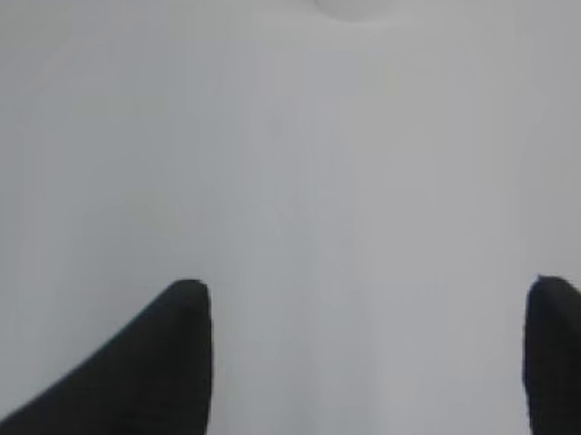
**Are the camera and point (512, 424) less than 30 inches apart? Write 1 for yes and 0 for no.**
1

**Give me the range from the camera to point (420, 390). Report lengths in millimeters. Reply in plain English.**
The camera sees point (420, 390) at a depth of 350 millimeters.

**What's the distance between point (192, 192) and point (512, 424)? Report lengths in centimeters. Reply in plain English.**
Point (192, 192) and point (512, 424) sit about 21 centimeters from each other.

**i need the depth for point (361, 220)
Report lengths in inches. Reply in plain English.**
The distance from the camera to point (361, 220) is 16 inches.

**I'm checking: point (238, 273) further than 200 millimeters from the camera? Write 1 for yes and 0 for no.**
1

